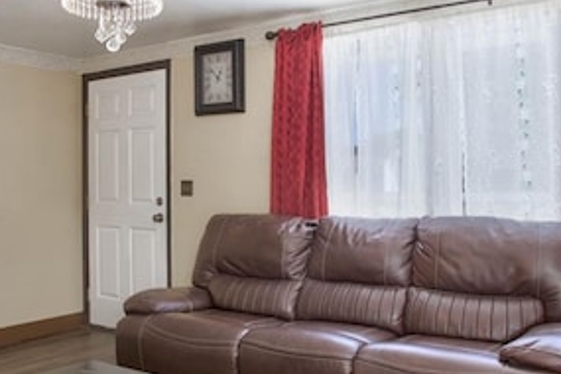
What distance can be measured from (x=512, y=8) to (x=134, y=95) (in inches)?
114

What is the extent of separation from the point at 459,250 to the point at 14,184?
3.47 metres

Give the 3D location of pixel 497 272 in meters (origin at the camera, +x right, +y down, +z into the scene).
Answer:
(1.06, 0.42, 2.98)

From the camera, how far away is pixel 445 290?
10.2 feet

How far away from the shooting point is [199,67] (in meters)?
4.44

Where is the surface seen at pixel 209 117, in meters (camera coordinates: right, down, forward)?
(-0.53, -0.51, 4.42)

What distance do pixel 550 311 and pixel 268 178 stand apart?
1.98 m

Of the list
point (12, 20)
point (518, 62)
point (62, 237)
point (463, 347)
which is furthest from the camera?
point (62, 237)

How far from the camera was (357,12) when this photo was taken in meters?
3.81

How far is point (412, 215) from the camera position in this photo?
11.7 feet

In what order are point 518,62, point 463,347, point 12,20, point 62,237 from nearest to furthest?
point 463,347 < point 518,62 < point 12,20 < point 62,237

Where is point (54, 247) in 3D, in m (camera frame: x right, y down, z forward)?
(-1.92, 0.51, 5.01)

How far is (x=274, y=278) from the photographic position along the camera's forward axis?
3.63 metres

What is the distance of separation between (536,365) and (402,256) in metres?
1.04

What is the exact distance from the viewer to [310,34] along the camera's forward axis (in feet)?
12.8

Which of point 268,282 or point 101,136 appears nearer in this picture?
point 268,282

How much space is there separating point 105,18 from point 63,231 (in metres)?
3.32

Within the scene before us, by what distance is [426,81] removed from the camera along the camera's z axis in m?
3.50

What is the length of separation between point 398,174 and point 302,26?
3.78ft

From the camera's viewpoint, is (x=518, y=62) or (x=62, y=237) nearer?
(x=518, y=62)

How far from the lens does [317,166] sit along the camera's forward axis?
3.86 m

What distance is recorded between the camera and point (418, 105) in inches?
140

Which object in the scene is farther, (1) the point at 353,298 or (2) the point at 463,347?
(1) the point at 353,298
